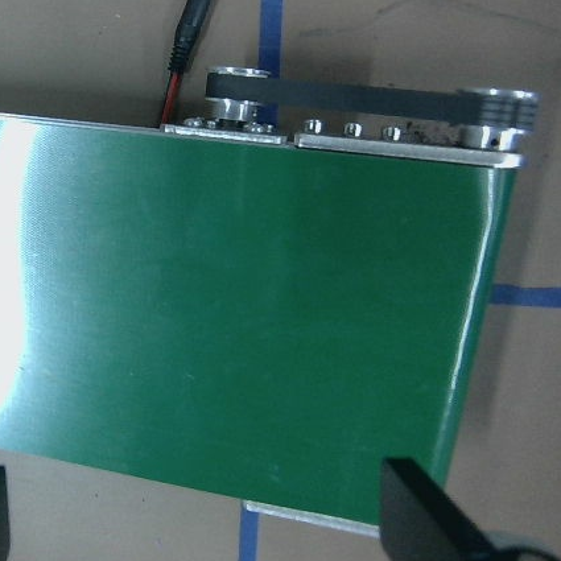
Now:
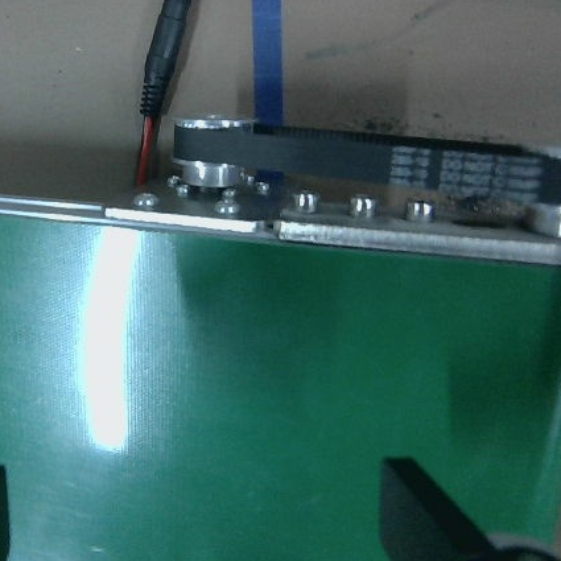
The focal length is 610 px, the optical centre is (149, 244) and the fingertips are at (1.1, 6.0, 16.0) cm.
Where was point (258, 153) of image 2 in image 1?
[277, 93]
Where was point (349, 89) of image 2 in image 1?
[329, 61]
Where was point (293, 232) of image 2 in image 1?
[309, 142]
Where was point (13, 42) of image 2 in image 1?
[61, 6]
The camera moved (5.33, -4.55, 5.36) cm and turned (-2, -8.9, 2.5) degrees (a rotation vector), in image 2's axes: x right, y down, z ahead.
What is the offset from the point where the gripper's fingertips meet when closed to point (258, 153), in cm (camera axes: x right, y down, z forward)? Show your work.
Match in image 1: (277, 93)
Lens distortion: small
With the camera's turn undone = (277, 93) rotated by (2, 8.9, -2.5) degrees = (374, 55)
Disparity in x = 374 − 258 = 116 px
Pixels from centre = 374 − 149 = 225 px
Depth = (focal length × move right − pixels from centre × move ahead) / disparity = (610 × 5.33 − 225 × 5.36) / 116 = (3251.3 − 1206) / 116 = 2045.3 / 116 = 17.6 cm
Right of the camera = (x − centre x) × depth / focal length = (258 − 149) × 17.6 / 610 = 3.1 cm
Down from the camera = (y − centre y) × depth / focal length = (153 − 244) × 17.6 / 610 = -2.6 cm
From the fingertips = (right, down, depth) − fingertips = (3.1, -2.6, 17.6) − (1.1, 6.0, 16.0) = (2.0, -8.6, 1.6) cm
If I closed now, would that point be between the fingertips? no
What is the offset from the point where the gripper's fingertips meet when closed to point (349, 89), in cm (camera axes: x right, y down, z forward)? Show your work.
Match in image 1: (329, 61)
Lens distortion: small
With the camera's turn undone = (329, 61) rotated by (2, 8.9, -2.5) degrees = (431, 15)
Disparity in x = 431 − 349 = 82 px
Pixels from centre = 431 − 149 = 282 px
Depth = (focal length × move right − pixels from centre × move ahead) / disparity = (610 × 5.33 − 282 × 5.36) / 82 = (3251.3 − 1511.52) / 82 = 1739.78 / 82 = 21.2 cm
Right of the camera = (x − centre x) × depth / focal length = (349 − 149) × 21.2 / 610 = 7.0 cm
Down from the camera = (y − centre y) × depth / focal length = (89 − 244) × 21.2 / 610 = -5.4 cm
From the fingertips = (right, down, depth) − fingertips = (7.0, -5.4, 21.2) − (1.1, 6.0, 16.0) = (5.9, -11.4, 5.2) cm
If I closed now, would that point be between the fingertips? no
